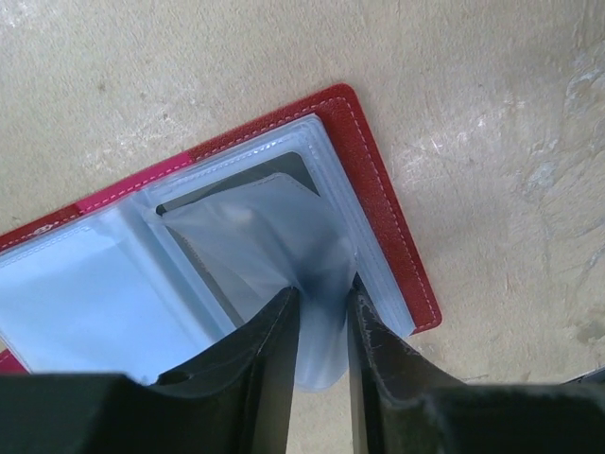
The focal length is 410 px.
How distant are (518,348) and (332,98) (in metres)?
0.14

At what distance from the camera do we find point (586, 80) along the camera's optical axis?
0.404ft

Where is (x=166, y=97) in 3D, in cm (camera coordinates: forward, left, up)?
(13.5, 4.3, 4.1)

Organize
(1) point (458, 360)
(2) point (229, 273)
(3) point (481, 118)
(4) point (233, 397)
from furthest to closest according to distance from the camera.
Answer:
(1) point (458, 360), (2) point (229, 273), (3) point (481, 118), (4) point (233, 397)

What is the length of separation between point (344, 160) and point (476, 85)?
0.162 ft

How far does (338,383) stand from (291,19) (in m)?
0.15

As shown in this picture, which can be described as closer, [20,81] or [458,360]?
[20,81]

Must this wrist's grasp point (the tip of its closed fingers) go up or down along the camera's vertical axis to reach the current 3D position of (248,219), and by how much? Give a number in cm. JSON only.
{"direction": "up", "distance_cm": 2.8}

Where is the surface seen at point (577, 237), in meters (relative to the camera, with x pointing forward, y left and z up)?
(0.146, -0.106, -0.004)

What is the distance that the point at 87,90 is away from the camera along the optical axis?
13.6 centimetres

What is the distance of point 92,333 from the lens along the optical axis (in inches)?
6.42

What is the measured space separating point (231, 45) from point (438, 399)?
121mm

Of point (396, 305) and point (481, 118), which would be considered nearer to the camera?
point (481, 118)

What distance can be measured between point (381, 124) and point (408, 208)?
32 millimetres

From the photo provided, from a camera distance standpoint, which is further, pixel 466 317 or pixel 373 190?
pixel 466 317

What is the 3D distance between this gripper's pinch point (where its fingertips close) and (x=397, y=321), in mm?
36

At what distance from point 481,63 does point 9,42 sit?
0.14 meters

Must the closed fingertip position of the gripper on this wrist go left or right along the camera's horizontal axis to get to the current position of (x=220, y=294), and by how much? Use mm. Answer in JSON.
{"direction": "left", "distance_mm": 38}

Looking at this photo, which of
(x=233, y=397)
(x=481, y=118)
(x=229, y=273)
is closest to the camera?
(x=233, y=397)

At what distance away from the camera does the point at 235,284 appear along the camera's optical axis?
15.2cm

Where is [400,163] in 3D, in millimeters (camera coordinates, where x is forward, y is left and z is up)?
(139, -34, 22)

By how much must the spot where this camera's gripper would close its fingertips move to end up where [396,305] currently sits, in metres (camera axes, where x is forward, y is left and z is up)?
(0.011, -0.030, -0.006)

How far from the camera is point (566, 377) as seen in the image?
177mm

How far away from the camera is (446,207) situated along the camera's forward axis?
14.5cm

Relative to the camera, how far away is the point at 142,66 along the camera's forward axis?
0.432 feet

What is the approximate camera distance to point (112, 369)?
0.17 metres

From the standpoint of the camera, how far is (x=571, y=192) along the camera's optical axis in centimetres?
13.9
